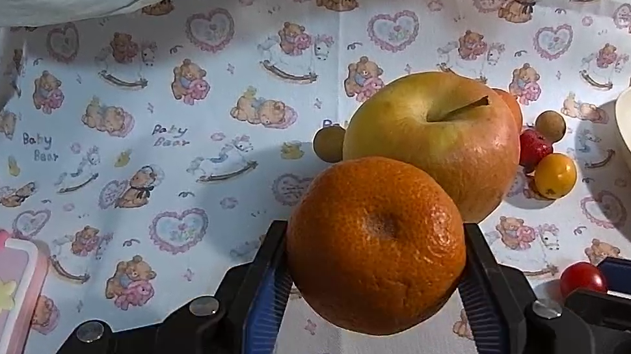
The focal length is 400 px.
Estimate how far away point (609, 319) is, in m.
0.135
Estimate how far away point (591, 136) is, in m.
0.285
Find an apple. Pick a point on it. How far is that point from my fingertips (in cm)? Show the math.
Where the fingertips would meet: pixel (370, 231), depth ≈ 13.1 cm
Apple: pixel (443, 123), depth ≈ 17.4 cm
Ahead = object depth - fingertip depth = 17.4 - 13.1 = 4.3 cm
Right of the fingertips ≈ 3.2 cm
Down from the fingertips ≈ -3.6 cm
Straight-line distance = √(ahead² + right² + down²) = √(4.3² + 3.2² + (-3.6)²) = 6.5 cm
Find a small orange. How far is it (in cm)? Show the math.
Pixel: (374, 234)
Edge pixels: (301, 199), (451, 293)
Size in the image = √((451 - 301)² + (293 - 199)²) = 177 px
Real size ≈ 4.5 cm
Depth = focal length · real size / size in the image = 400 · 4.5 / 177 = 10.2 cm
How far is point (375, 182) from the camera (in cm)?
10.1
